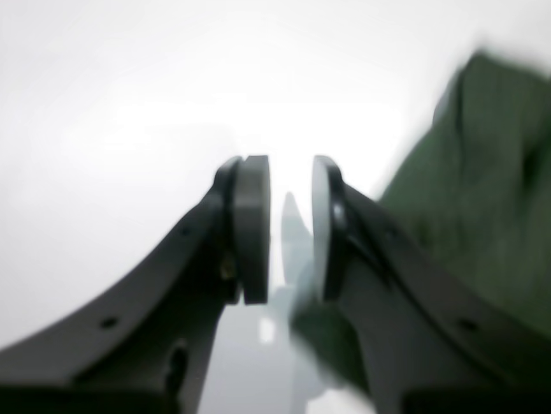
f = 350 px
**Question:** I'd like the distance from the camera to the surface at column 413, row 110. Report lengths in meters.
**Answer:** approximately 0.183 meters

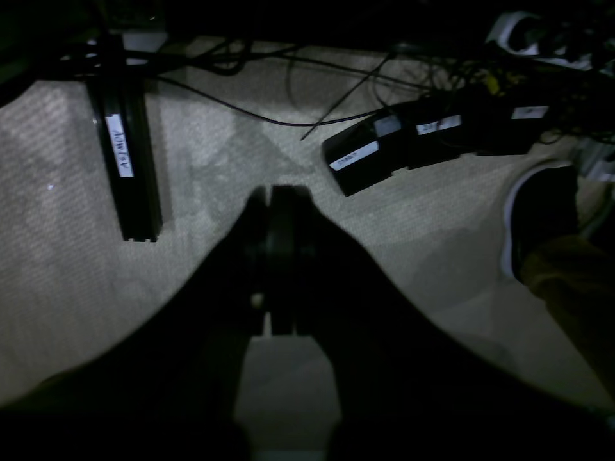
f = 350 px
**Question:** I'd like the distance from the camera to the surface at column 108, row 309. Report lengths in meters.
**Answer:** approximately 0.714 meters

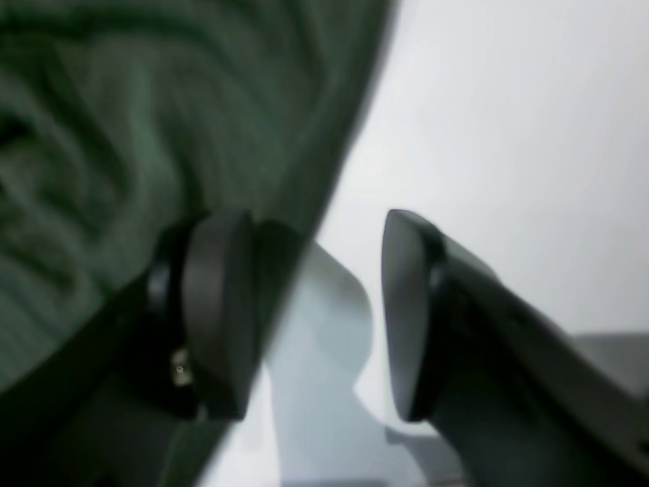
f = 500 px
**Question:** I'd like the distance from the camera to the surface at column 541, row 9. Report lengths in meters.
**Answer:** approximately 0.104 meters

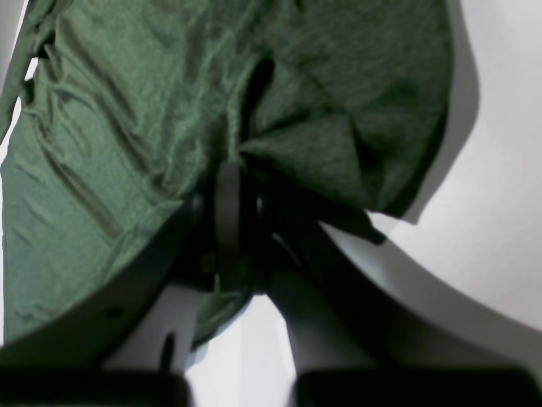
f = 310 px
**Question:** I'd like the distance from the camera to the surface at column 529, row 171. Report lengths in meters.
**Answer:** approximately 0.075 meters

